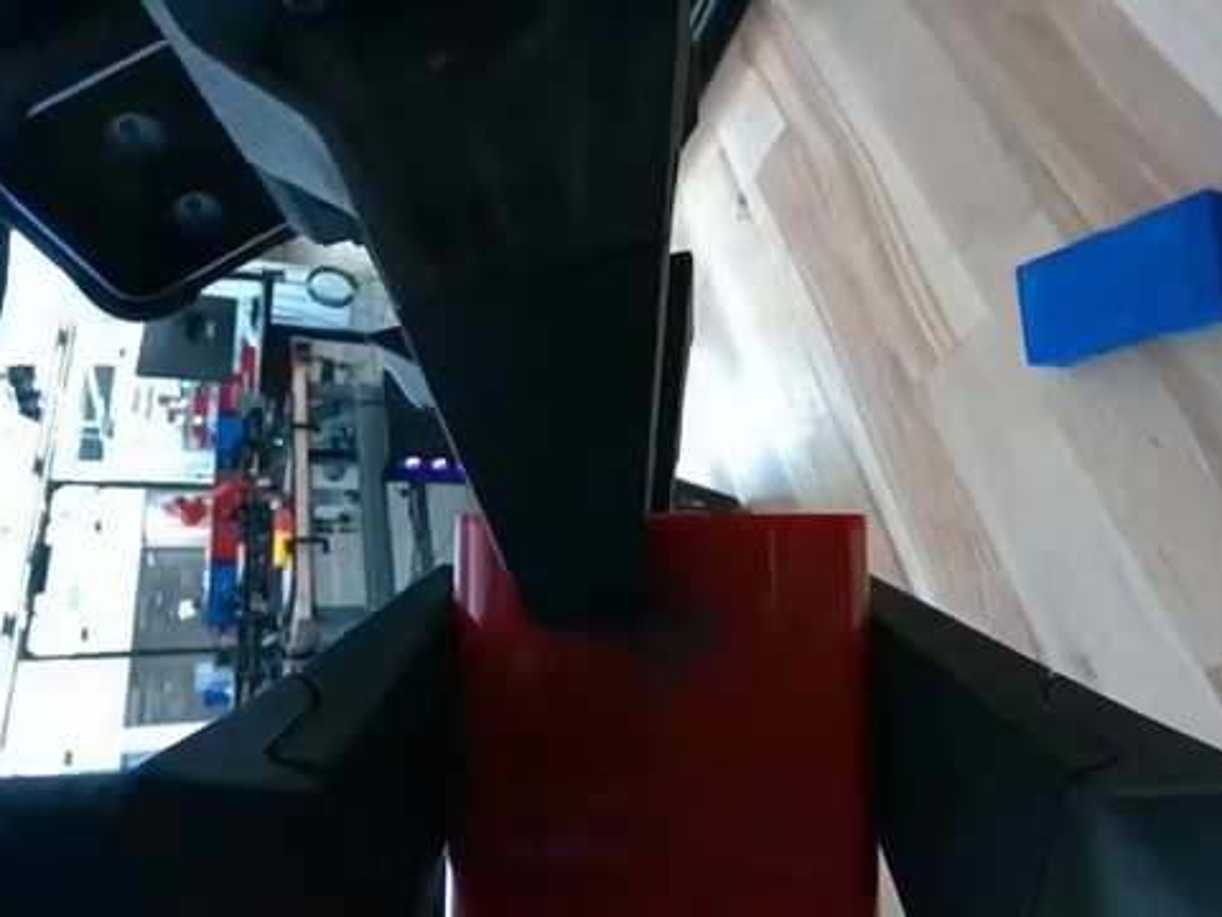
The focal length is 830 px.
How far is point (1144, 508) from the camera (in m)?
0.25
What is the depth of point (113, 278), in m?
0.15
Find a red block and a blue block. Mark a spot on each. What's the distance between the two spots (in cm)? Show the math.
Red block: pixel (660, 689), depth ≈ 8.1 cm
Blue block: pixel (1139, 276), depth ≈ 23.2 cm
Difference in the image plane ≈ 16.6 cm
Depth difference = 23.2 - 8.1 = 15.1 cm
Total distance = sqrt(difference in the image plane^2 + depth difference^2) = sqrt(16.6^2 + 15.1^2) = 22.4 cm
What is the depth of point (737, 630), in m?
0.08
